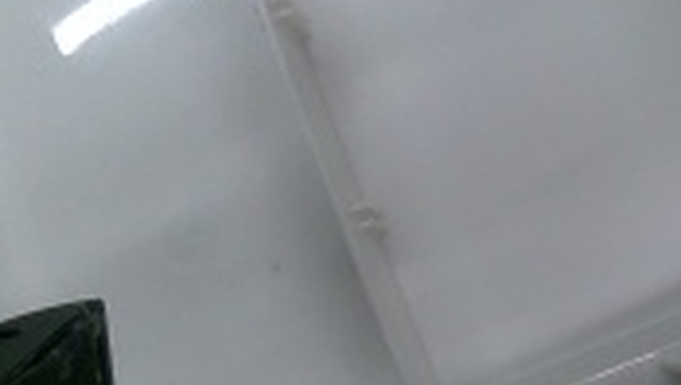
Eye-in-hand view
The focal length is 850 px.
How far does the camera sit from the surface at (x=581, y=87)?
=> 0.148 m.
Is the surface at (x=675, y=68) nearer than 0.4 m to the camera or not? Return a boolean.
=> True
